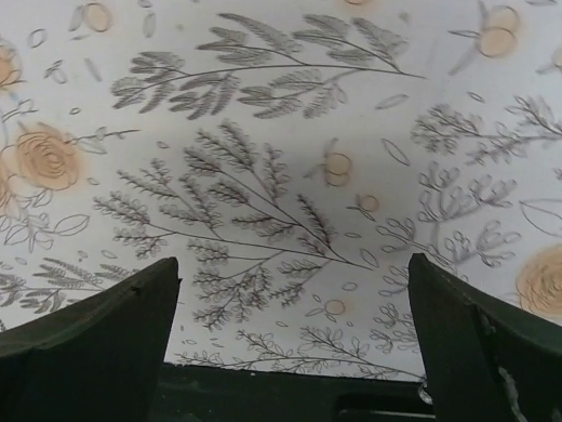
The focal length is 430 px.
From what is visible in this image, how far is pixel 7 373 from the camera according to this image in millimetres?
64

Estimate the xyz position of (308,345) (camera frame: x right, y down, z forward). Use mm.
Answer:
(14, 66, 206)

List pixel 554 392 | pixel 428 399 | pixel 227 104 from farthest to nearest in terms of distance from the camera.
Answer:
pixel 428 399 → pixel 227 104 → pixel 554 392

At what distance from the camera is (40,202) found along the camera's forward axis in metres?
0.190

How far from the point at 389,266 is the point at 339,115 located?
6.8cm

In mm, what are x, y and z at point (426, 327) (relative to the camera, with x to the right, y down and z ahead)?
(45, 36, 129)

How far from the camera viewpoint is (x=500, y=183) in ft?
0.503

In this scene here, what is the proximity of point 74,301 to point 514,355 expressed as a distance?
0.204 m

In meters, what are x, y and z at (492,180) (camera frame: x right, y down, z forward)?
(0.078, -0.011, 0.153)

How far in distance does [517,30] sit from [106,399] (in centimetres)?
15.4

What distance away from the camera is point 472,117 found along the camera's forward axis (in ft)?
0.473

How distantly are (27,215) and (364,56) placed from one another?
161mm

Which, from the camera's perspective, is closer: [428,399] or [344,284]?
[344,284]

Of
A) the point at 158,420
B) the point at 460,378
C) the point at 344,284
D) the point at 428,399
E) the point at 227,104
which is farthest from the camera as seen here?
the point at 158,420

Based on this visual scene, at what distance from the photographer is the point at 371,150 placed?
0.156 meters

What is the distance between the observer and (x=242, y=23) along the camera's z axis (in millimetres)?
142

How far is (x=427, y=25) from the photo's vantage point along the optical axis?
133mm

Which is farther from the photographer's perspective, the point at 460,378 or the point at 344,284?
the point at 344,284

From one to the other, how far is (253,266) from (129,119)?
7.9cm

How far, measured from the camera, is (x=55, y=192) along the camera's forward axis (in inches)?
7.33

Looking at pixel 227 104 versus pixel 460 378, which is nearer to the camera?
pixel 460 378

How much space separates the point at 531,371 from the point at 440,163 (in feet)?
0.314

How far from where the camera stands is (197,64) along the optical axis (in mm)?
151
